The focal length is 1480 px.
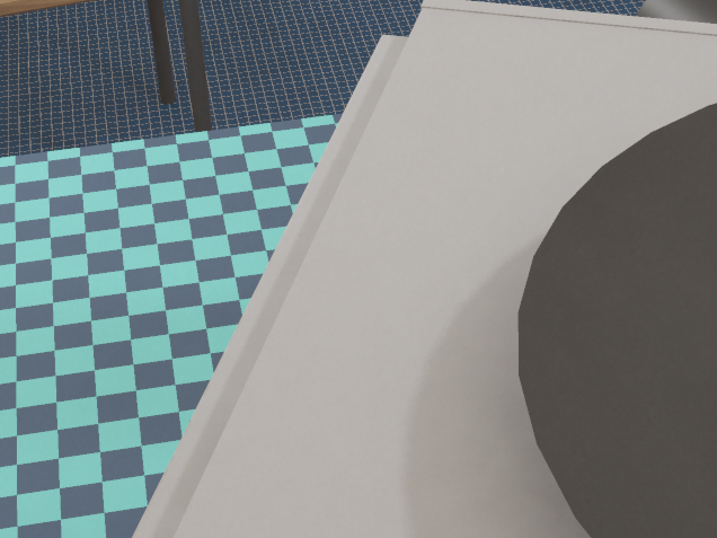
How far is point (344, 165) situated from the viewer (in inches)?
15.60

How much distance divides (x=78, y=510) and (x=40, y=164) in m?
0.297

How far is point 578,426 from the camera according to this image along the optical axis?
27.9cm

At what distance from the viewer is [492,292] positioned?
1.115 feet

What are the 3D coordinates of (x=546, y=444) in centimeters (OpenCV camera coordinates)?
(3.4, 3.2, 27.2)

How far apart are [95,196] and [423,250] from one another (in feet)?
1.859

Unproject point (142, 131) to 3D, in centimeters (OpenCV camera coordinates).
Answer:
(-38.7, -24.7, 265.5)

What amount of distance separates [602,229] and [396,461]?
72mm

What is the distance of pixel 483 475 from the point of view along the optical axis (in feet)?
0.969

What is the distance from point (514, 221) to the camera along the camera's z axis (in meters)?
0.361

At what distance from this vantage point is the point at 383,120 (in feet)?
1.306

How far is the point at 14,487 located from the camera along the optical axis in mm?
705

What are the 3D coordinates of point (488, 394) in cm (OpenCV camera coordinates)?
(2.8, 2.6, 31.4)

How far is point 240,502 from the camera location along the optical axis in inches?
11.48

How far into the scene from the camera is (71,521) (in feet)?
2.254
